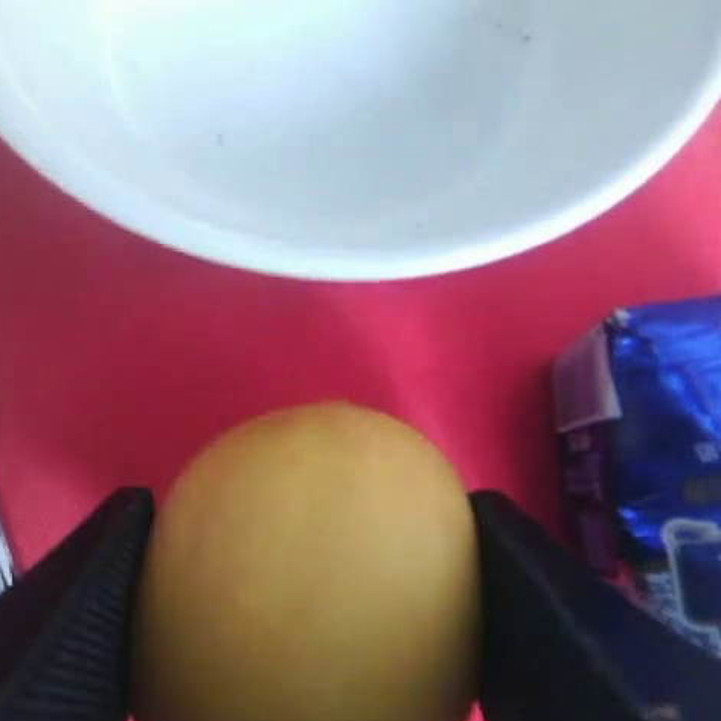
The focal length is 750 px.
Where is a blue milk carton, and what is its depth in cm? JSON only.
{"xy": [695, 442], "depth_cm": 10.8}
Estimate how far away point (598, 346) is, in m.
0.120
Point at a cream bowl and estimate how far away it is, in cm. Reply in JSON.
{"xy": [337, 124], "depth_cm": 15.5}
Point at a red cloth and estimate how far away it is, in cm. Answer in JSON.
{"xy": [125, 351], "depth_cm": 14.8}
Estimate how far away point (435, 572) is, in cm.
9.1
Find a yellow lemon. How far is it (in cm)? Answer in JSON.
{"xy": [310, 596], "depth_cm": 8.3}
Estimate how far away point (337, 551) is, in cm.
8.5
